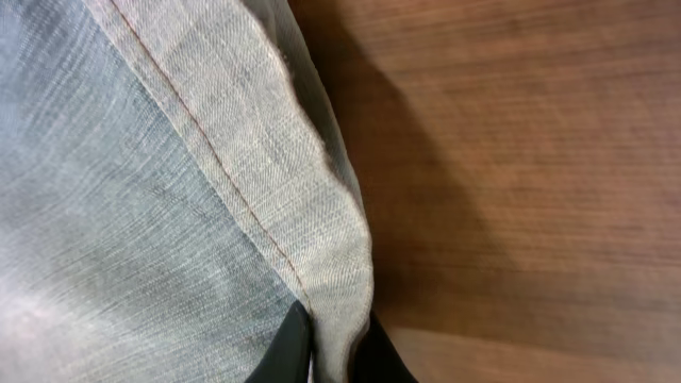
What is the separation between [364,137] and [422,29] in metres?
0.028

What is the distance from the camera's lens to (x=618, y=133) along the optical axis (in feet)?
0.225

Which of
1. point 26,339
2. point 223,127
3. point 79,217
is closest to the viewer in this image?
point 223,127

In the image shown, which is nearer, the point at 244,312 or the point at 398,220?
the point at 398,220

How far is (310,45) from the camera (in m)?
0.088

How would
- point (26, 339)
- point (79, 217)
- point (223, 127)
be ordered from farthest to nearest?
point (26, 339)
point (79, 217)
point (223, 127)

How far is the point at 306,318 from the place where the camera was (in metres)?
0.081

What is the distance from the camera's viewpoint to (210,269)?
0.114m

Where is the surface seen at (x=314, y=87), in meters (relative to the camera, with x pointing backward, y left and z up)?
(-0.090, 0.006, 0.027)

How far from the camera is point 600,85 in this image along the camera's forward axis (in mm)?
68

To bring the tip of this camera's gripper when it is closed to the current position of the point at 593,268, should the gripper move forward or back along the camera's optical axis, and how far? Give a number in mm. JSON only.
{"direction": "back", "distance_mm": 19}

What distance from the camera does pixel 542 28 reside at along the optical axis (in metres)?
0.069

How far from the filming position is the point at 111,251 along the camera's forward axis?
0.438 feet

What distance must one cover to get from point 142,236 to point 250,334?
0.173 ft

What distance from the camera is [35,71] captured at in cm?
12.5

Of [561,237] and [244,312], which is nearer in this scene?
[561,237]

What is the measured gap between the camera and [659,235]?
70 millimetres

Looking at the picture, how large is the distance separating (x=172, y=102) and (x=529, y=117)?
96 millimetres

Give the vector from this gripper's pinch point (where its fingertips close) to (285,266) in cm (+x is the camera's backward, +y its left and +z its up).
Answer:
(-1.0, 1.5, 1.2)

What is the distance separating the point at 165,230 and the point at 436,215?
90mm

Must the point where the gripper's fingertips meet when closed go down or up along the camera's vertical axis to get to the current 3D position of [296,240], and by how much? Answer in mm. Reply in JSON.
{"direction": "up", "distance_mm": 20}

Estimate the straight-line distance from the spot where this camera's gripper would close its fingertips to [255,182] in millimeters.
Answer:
45

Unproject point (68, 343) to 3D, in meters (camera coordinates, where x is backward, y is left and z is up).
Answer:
(-0.161, 0.126, -0.072)

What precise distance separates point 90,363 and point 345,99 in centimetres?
17.2

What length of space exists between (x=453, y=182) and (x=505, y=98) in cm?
2.1

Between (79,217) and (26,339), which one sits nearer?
(79,217)

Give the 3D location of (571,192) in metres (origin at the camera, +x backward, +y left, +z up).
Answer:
(-0.074, -0.051, 0.000)
